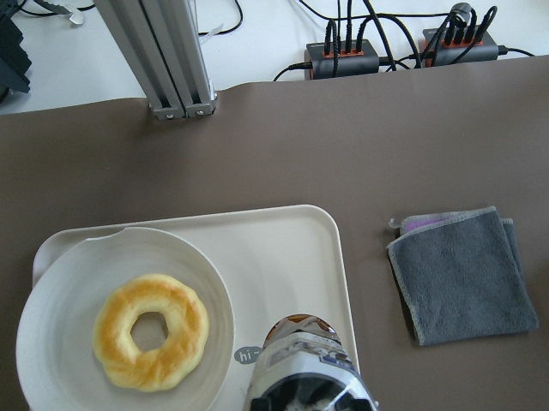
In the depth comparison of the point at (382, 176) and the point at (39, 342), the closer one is the point at (39, 342).
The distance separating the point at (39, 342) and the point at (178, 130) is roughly 25.2 cm.
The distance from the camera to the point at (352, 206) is 42.9 cm.
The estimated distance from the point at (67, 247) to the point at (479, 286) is 42.3 cm.
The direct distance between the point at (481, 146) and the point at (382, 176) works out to 12.2 cm.
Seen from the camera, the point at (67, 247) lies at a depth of 40.6 cm.
